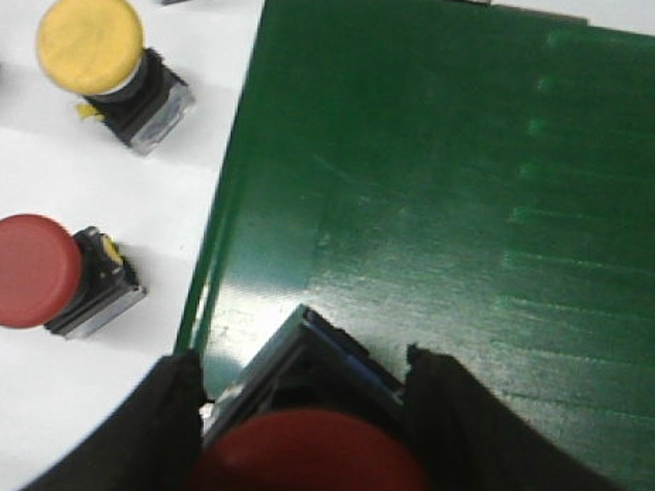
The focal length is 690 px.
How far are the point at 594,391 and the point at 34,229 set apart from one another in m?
0.188

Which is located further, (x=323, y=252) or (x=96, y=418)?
(x=96, y=418)

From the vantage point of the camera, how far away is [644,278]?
0.226 metres

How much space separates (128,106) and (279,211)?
86 millimetres

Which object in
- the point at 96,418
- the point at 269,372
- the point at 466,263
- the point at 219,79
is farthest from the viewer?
the point at 219,79

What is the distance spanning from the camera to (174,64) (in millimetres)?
315

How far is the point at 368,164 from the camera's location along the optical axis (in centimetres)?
23.6

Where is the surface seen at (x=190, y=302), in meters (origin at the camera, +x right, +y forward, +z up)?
(-0.046, 0.233, -0.019)

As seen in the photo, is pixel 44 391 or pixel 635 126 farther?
pixel 44 391

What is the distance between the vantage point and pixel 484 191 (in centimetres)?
23.3

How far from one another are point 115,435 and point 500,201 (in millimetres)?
169

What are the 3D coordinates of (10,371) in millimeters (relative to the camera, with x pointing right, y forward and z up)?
(-137, 297, -54)

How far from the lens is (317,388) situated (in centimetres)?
14.3

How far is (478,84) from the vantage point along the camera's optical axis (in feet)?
0.780

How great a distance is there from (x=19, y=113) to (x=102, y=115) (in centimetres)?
6.6

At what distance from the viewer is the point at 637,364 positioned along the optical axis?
22.2cm

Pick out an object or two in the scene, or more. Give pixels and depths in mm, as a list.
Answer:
- green conveyor belt (484,218): 232 mm

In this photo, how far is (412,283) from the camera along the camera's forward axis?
22.9cm
